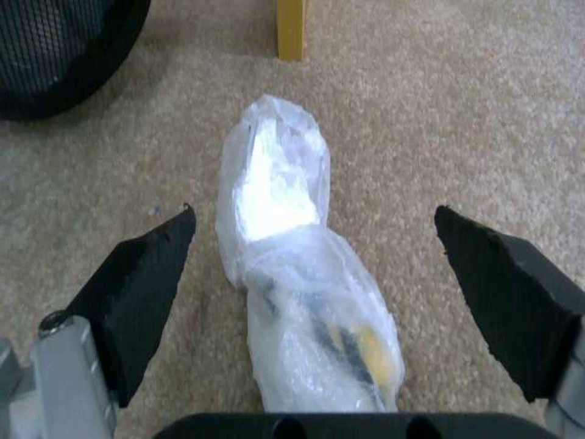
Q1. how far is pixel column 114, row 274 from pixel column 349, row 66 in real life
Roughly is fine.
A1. Roughly 26cm

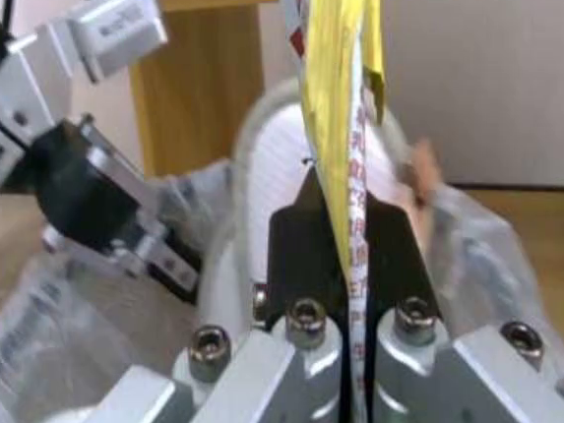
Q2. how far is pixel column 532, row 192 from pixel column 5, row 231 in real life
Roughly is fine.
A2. Roughly 116cm

